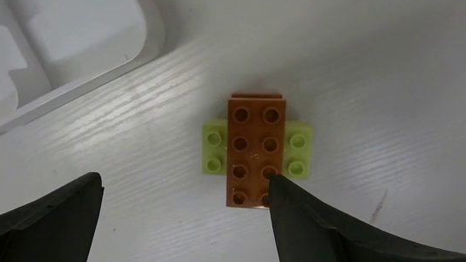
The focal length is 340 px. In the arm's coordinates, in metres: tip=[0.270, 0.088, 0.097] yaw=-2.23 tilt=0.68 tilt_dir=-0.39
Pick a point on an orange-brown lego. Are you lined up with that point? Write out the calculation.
Orange-brown lego: at (255, 115)
Where the gripper would land, going straight down: (207, 149)
Gap right in the image ≈ 0.028 m
Gap up in the image ≈ 0.023 m
Image right, in the arm's axes = (cos(yaw), sin(yaw)) = (cos(-2.23), sin(-2.23)) = (-0.612, -0.790)
Image up, in the arm's axes = (-sin(yaw), cos(yaw)) = (0.790, -0.612)
Move = gap right · image right + gap up · image up = 0.028 · (-0.612, -0.790) + 0.023 · (0.790, -0.612) = (0.001, -0.036) m
Goal = tip + move = (0.270, 0.088) + (0.001, -0.036) = (0.271, 0.052) m
Length of the move = √(0.001² + (-0.036)²) = 0.036 m
Lined up (within 0.02 m)? 0.036 ≥ 0.02, so no
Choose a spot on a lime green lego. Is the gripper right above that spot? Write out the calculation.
Lime green lego: at (215, 128)
Where the gripper would land, going straight down: (207, 149)
Gap right in the image ≈ 0.005 m
Gap up in the image ≈ 0.014 m
Image right, in the arm's axes = (cos(yaw), sin(yaw)) = (cos(-2.23), sin(-2.23)) = (-0.612, -0.790)
Image up, in the arm's axes = (-sin(yaw), cos(yaw)) = (0.790, -0.612)
Move = gap right · image right + gap up · image up = 0.005 · (-0.612, -0.790) + 0.014 · (0.790, -0.612) = (0.008, -0.013) m
Goal = tip + move = (0.270, 0.088) + (0.008, -0.013) = (0.278, 0.075) m
Length of the move = √(0.008² + (-0.013)²) = 0.015 m
Lined up (within 0.02 m)? 0.015 < 0.02, so yes
